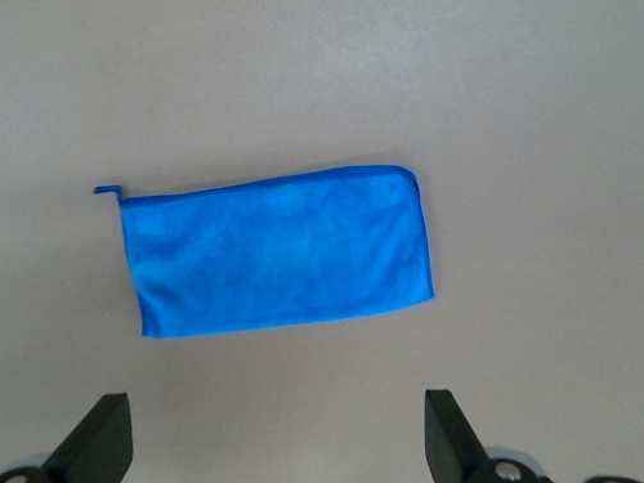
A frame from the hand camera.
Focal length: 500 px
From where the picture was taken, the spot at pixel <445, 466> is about 0.129 metres away.
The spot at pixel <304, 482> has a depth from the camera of 0.562 metres.
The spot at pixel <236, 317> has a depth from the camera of 0.510 metres.
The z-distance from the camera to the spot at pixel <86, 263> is 0.495 metres.
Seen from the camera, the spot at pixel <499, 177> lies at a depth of 0.475 metres.
